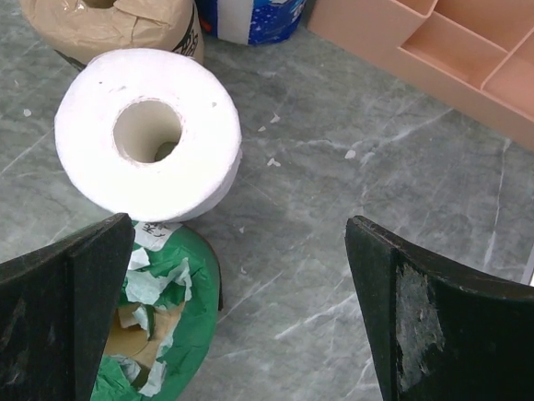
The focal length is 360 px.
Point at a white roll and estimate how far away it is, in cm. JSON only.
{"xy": [138, 100], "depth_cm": 21.7}
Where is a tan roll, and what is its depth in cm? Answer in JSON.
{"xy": [91, 6], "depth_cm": 23.0}
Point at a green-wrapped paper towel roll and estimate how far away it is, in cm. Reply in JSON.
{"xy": [165, 322], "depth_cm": 20.0}
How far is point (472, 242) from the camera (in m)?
0.34
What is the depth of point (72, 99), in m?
0.21
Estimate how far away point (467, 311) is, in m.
0.07
